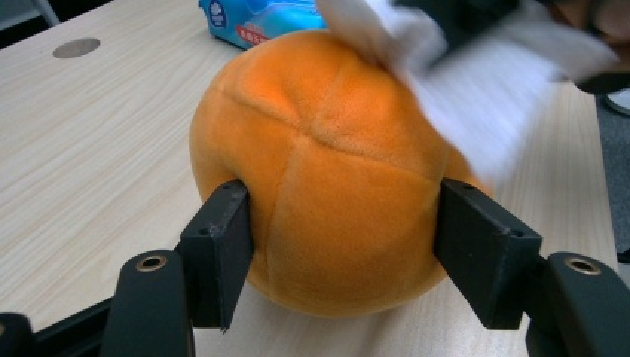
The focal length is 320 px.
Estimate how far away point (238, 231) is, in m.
0.08
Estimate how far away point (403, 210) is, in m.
0.08
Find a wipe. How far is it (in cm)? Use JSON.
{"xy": [482, 92], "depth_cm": 8.1}
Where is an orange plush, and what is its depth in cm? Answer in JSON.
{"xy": [311, 127], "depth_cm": 8.0}
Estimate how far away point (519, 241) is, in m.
0.07
